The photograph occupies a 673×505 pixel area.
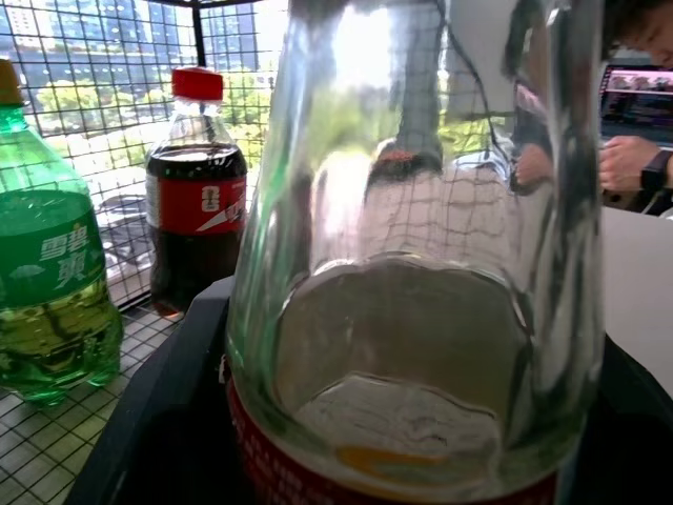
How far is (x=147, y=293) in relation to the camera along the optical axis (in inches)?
11.86

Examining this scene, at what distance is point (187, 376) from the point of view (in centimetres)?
6.1

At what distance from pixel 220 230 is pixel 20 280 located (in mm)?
103

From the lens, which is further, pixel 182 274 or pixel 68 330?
pixel 182 274

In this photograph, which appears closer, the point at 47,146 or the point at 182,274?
the point at 47,146

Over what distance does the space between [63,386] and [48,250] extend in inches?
2.91

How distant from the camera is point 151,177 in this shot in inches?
9.45

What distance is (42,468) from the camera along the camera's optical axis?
0.18m

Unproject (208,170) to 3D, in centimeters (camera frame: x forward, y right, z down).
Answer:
(23.6, -7.1, -4.6)

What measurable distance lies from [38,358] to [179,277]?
0.09 m

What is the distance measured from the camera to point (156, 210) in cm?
24.5

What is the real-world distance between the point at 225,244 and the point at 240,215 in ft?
0.07

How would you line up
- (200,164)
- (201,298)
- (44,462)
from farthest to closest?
(200,164)
(44,462)
(201,298)

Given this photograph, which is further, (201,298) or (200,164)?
(200,164)

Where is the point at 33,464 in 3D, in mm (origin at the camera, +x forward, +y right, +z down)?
(181, -132, 94)

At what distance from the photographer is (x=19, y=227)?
16.9 centimetres

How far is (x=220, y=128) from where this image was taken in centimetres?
25.0

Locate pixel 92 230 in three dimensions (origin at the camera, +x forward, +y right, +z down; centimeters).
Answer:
(19.9, -11.7, -1.0)

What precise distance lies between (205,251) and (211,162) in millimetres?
54

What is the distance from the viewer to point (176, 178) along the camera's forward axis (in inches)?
9.22

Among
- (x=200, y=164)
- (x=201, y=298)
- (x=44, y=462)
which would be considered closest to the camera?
(x=201, y=298)

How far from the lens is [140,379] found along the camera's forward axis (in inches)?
2.49
